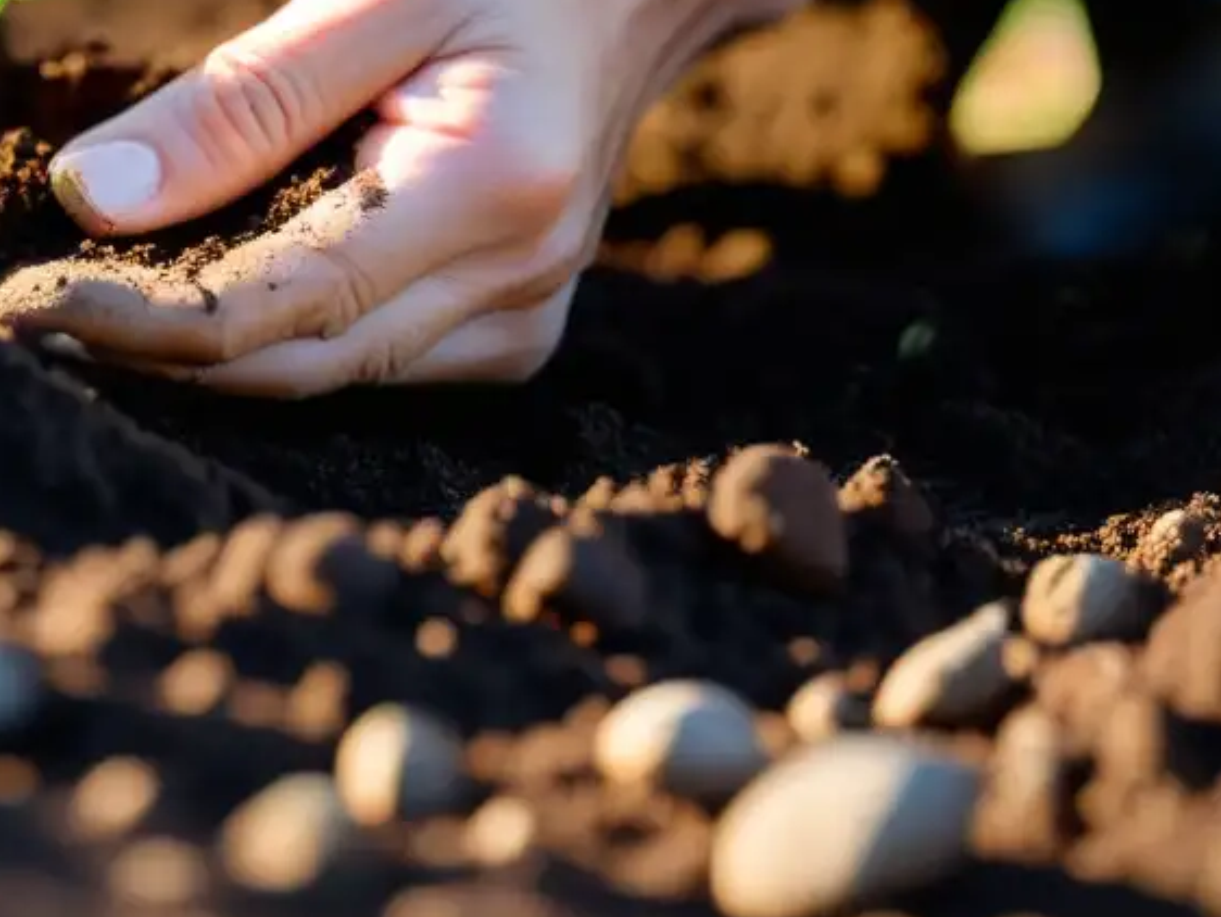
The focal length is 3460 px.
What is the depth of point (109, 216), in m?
0.757
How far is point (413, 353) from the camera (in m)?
0.782
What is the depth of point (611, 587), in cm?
63.1
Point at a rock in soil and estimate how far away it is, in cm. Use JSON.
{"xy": [839, 831], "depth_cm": 54.4}
